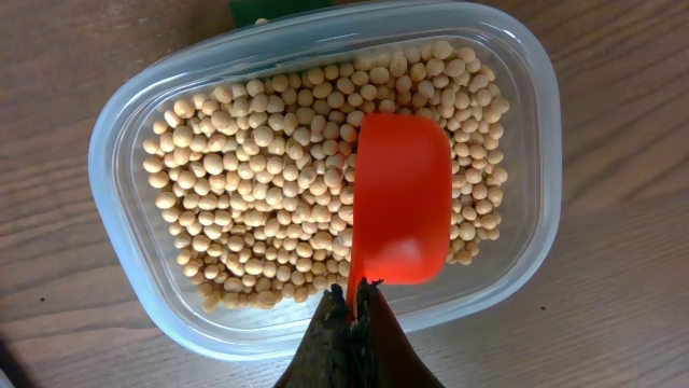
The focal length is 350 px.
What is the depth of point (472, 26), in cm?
11.4
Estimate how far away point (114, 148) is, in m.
0.111
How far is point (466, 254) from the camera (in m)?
0.153
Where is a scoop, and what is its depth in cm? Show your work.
Location: (403, 176)
Endpoints: (397, 283), (407, 115)
Apparent span = sqrt((407 - 397)^2 + (283 - 115)^2) = 168 px
Real span ≈ 5.5 cm
Depth = focal length * real span / apparent span = 350 * 5.5 / 168 = 11.5 cm
